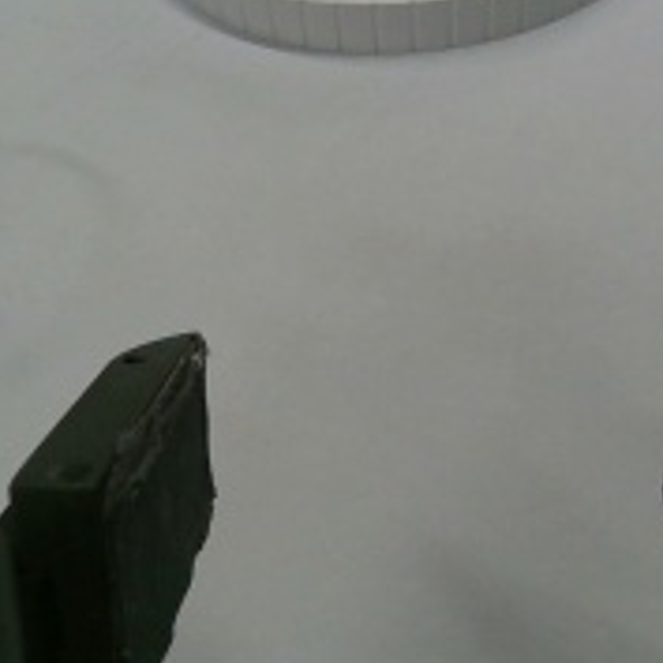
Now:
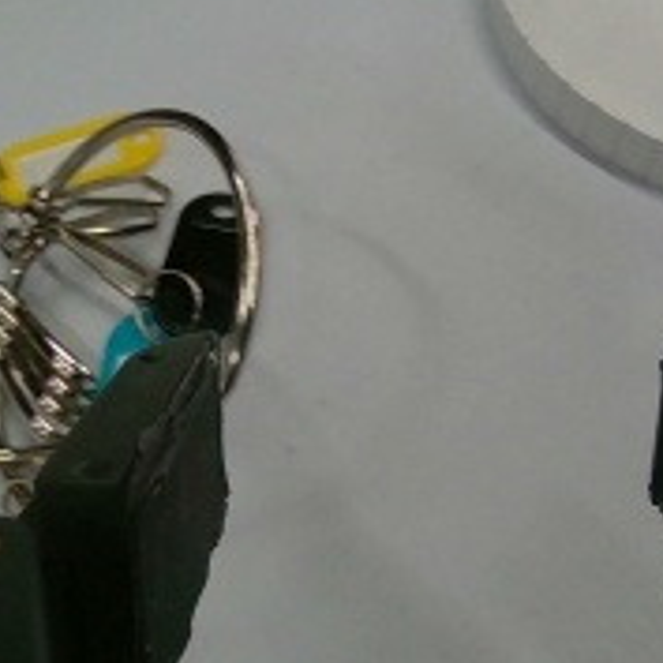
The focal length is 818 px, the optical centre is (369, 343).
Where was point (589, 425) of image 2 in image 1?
[273, 251]
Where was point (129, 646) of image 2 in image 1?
on the gripper
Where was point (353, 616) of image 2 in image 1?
hidden
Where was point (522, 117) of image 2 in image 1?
[192, 26]
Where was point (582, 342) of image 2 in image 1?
[261, 187]
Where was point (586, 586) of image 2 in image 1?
[281, 384]
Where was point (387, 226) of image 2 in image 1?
[67, 136]
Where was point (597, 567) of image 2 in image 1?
[291, 366]
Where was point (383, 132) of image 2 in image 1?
[61, 64]
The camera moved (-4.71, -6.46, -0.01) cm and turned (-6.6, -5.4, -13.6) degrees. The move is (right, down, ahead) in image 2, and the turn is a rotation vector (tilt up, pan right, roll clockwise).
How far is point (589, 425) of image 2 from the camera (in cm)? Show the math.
Same point in image 1: (273, 251)
Lens distortion: small
Without the rotation = (273, 251) rotated by (6.6, 5.4, 13.6) degrees = (385, 144)
Disparity in y = 144 − 425 = -281 px
Pixels from centre = 144 − 343 = -199 px
Depth = (focal length × move down − pixels from centre × move ahead) / disparity = (818 × (-6.46) − (-199) × (-0.01)) / (-281) = (-5284.28 − 1.99) / (-281) = -5286.27 / (-281) = 18.8 cm
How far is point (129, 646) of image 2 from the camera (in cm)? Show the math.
Same point in image 1: it moves with the camera, so can't triangulate
Depth ≈ 7.0 cm
